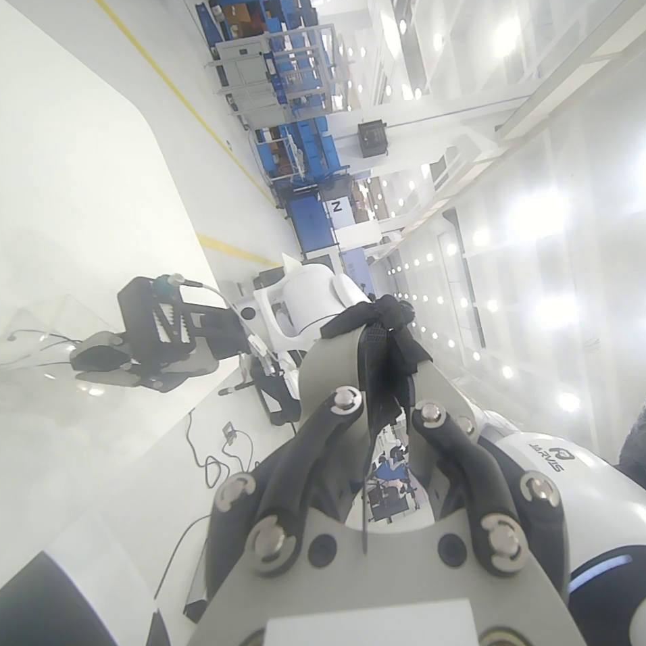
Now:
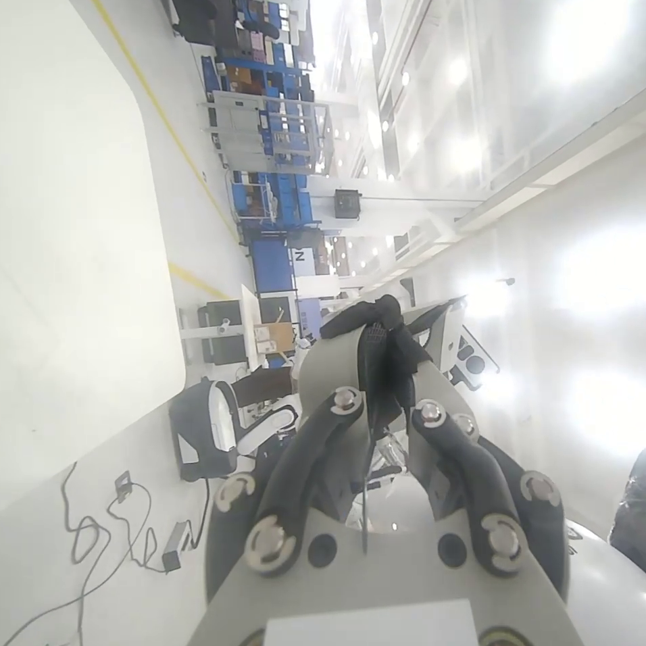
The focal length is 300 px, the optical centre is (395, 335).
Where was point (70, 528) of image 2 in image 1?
[200, 464]
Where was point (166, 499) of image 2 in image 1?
[263, 440]
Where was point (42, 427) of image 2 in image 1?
[141, 404]
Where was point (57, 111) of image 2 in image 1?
[78, 158]
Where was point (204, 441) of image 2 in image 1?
[282, 393]
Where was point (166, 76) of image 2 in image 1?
[169, 45]
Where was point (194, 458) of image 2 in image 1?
[277, 407]
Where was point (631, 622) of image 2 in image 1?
[600, 522]
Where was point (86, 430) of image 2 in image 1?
[171, 402]
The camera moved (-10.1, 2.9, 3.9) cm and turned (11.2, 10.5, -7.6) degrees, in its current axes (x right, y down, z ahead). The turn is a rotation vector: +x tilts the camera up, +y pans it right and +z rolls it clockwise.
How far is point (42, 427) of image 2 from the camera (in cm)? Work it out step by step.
In image 1: (141, 404)
Lens distortion: small
Without the rotation = (141, 404) rotated by (-11.2, -10.5, 7.6) degrees = (-9, 443)
Disparity in x = -9 - 42 = -51 px
Pixels from centre = -9 - 395 = -404 px
Depth = (focal length * move right - pixels from centre * move ahead) / disparity = (300 * (-10.1) - (-404) * 3.9) / (-51) = (-3030 - (-1575.6)) / (-51) = -1454.4 / (-51) = 28.5 cm
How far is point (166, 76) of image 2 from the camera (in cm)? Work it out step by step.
In image 1: (169, 45)
Lens distortion: small
Without the rotation = (169, 45) rotated by (-11.2, -10.5, 7.6) degrees = (158, 83)
Disparity in x = 158 - 166 = -8 px, too small to triangulate
Depth ~ 270.7 cm
